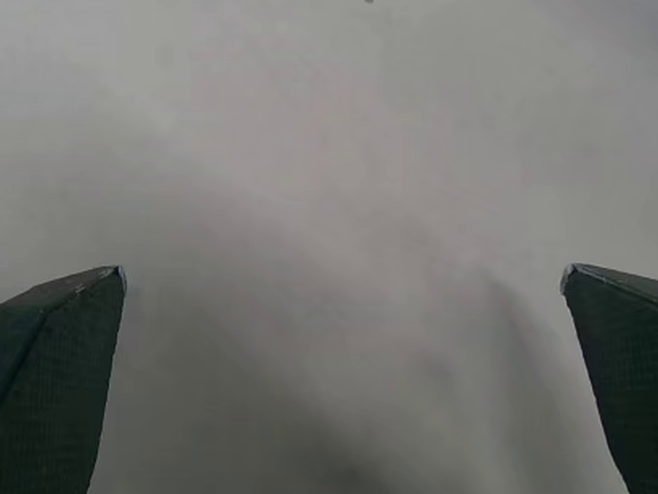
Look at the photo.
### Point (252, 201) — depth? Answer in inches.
5.0

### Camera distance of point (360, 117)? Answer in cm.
14.4

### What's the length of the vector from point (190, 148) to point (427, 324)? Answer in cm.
6.1

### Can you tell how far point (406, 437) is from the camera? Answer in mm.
105

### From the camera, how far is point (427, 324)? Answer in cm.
11.7

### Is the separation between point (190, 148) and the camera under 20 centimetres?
yes

